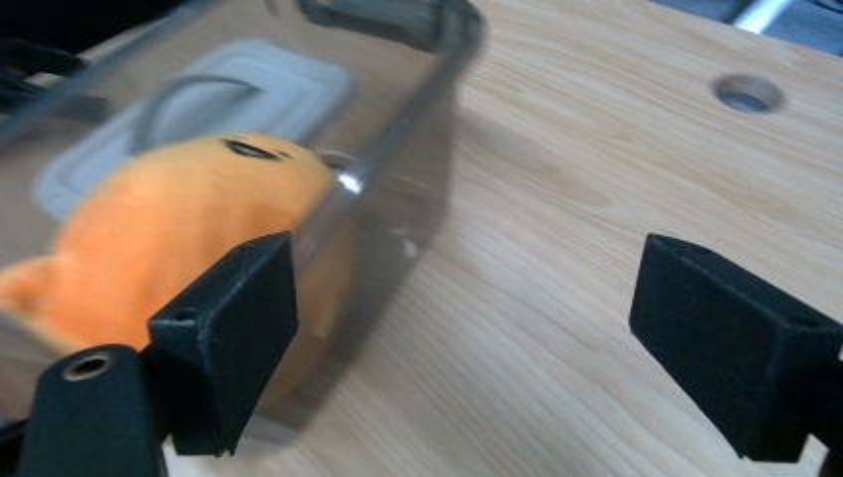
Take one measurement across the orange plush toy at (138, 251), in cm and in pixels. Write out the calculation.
Real span ≈ 12.6 cm
Edges: (34, 332), (281, 142)
Span in the image = √((281 − 34)² + (332 − 142)²) = 312 px
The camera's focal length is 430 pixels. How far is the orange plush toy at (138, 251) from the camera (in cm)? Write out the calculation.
Distance from the camera = focal length × real span / span in the image = 430 × 12.6 / 312 = 17.4 cm
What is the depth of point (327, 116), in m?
0.368
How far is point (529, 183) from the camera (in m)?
0.304
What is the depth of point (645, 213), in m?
0.281
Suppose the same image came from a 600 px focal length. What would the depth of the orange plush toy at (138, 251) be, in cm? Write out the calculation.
Distance from the camera = focal length × real span / span in the image = 600 × 12.6 / 312 = 24.2 cm
